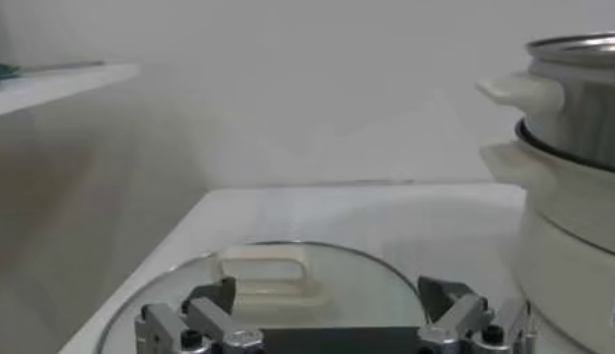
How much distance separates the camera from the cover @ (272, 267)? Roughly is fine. 16 inches.
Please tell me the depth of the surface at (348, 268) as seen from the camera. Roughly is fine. 19 inches.
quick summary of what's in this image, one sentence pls A gripper's two jaws in front of a round glass lid with a cream handle on a white surface, with stacked cookware on the right and part of a white shelf on the left.
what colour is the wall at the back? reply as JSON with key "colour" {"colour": "light grey"}
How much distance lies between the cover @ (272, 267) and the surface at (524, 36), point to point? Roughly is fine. 19 inches.
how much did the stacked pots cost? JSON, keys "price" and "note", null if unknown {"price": null, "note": "can't tell the price from the photo"}
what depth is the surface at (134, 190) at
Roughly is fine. 30 inches.
